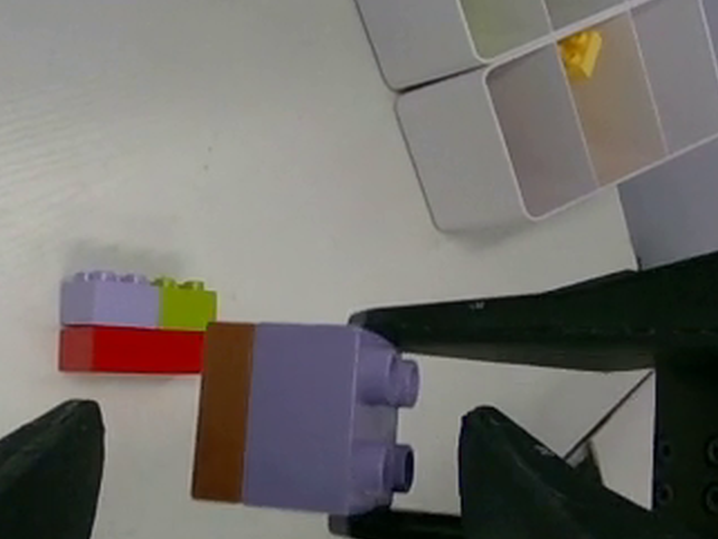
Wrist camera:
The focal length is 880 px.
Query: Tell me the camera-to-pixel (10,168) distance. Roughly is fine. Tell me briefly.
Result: Roughly 37 cm from the viewpoint.
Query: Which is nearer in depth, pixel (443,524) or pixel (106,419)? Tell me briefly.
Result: That's pixel (443,524).
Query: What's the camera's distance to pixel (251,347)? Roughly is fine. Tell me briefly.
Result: Around 15 cm.
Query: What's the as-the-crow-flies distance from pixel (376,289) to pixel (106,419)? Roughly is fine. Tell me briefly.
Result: approx 19 cm
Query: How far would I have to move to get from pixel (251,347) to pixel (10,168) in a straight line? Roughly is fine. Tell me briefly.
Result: Just about 26 cm.
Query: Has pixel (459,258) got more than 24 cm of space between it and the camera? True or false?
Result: True.
